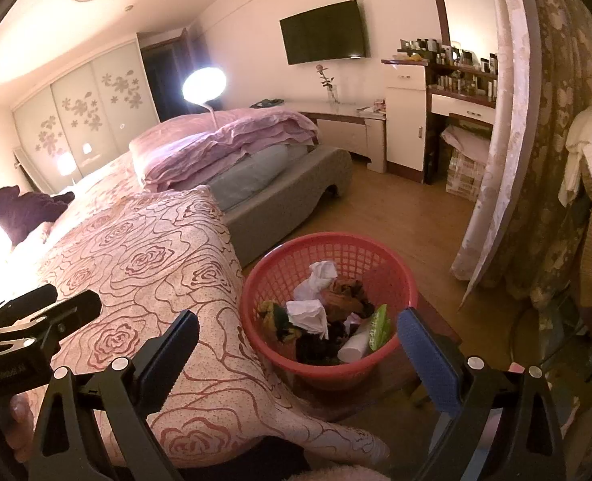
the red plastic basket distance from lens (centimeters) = 28.9
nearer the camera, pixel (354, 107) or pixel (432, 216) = pixel (432, 216)
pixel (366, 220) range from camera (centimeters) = 124.3
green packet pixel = (379, 323)
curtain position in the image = (502, 161)
